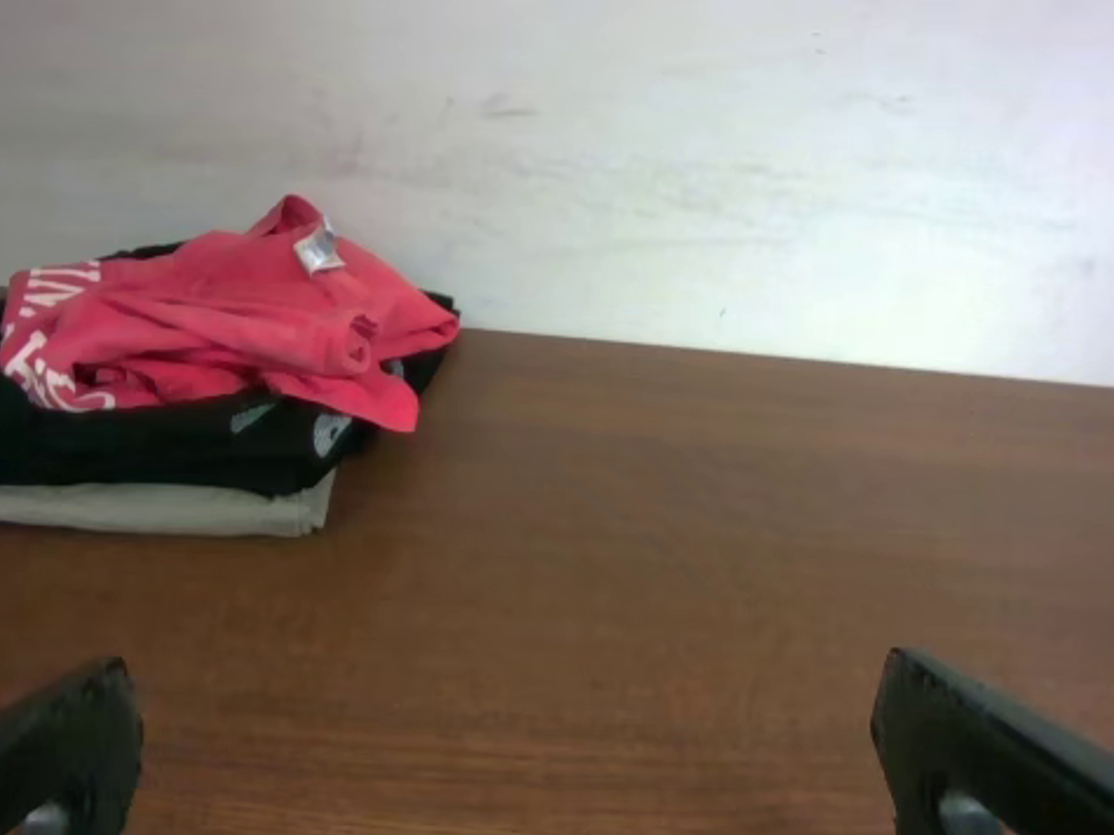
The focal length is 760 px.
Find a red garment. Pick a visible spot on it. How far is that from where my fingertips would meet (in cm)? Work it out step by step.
Where the fingertips would meet: at (505, 695), depth ≈ 9.5 cm
Red garment: at (195, 324), depth ≈ 39.9 cm
Ahead = object depth − fingertip depth = 39.9 − 9.5 = 30.4 cm
Right of the fingertips ≈ -16.6 cm
Down from the fingertips ≈ -8.7 cm
Straight-line distance = √(ahead² + right² + down²) = √(30.4² + (-16.6)² + (-8.7)²) = 35.7 cm
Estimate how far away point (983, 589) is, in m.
0.393
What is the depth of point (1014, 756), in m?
0.070
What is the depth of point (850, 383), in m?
0.601
